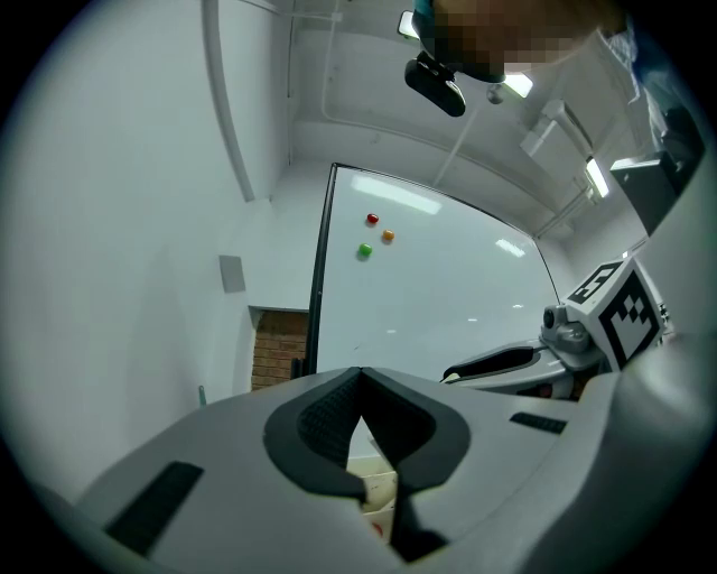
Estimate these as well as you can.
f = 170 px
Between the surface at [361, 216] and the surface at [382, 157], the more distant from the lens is the surface at [382, 157].
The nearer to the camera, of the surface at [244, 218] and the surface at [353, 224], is the surface at [353, 224].
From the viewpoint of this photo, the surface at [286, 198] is 126.1 centimetres away.
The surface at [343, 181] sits 44.2 centimetres from the camera.
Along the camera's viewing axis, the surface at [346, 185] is 43.7 centimetres out.
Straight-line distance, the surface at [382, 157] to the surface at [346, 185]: 159.5 centimetres.
